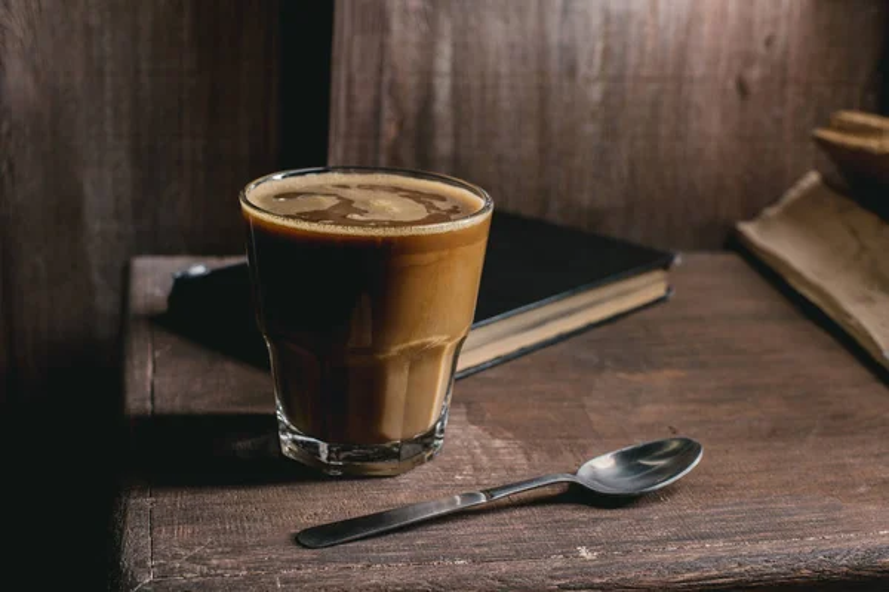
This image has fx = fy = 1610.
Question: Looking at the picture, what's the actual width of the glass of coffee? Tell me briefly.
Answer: Best guess: 72 mm.

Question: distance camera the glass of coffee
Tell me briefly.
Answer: Depth: 515 mm.

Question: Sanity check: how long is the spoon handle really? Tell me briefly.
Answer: close to 88 mm

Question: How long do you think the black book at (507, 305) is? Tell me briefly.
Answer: close to 211 mm

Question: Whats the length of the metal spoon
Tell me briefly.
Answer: Looks like 141 mm.

